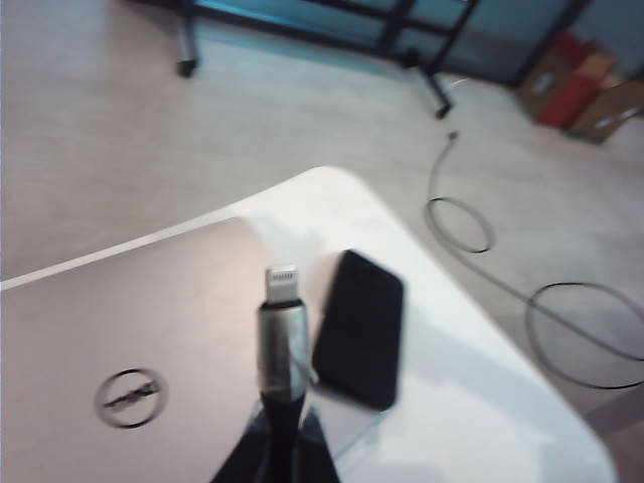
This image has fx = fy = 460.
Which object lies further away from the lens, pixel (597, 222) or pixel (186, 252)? Pixel (597, 222)
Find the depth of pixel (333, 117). ~6.5 feet
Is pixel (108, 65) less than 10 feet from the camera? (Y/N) Y
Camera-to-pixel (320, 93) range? ~6.9 feet
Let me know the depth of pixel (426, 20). ~8.1 feet
